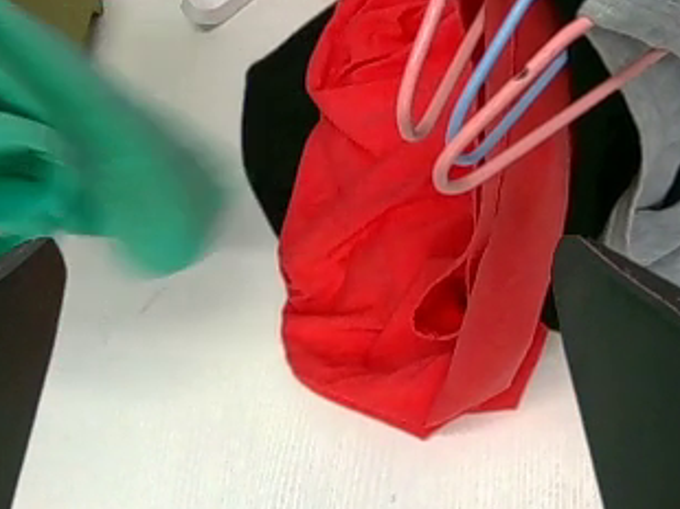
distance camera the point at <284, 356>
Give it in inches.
23.4 in
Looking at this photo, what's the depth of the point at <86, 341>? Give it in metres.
0.647 m
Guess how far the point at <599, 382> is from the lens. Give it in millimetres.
133 mm
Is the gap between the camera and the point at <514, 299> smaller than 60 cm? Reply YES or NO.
YES
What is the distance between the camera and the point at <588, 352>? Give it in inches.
5.4 in
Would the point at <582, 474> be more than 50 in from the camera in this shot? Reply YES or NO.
NO
